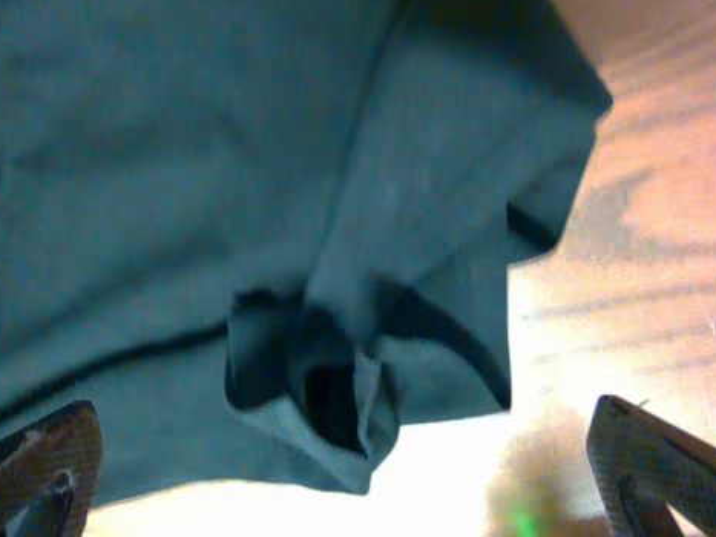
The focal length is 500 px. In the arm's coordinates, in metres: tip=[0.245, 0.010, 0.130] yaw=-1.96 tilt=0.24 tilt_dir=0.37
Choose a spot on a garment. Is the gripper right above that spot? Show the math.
Garment: at (213, 184)
Where the gripper would land: (392, 264)
Offset right in the image ≈ -0.086 m
Offset up in the image ≈ 0.032 m
Image right, in the arm's axes = (cos(yaw), sin(yaw)) = (cos(-1.96), sin(-1.96)) = (-0.379, -0.925)
Image up, in the arm's axes = (-sin(yaw), cos(yaw)) = (0.925, -0.379)
Move = offset right × image right + offset up × image up = -0.086 × (-0.379, -0.925) + 0.032 × (0.925, -0.379) = (0.062, 0.067) m
Target = tip + move = (0.245, 0.010) + (0.062, 0.067) = (0.307, 0.077) m
Length of the move = √(0.062² + 0.067²) = 0.091 m
Lined up (within 0.02 m)? 0.091 ≥ 0.02, so no
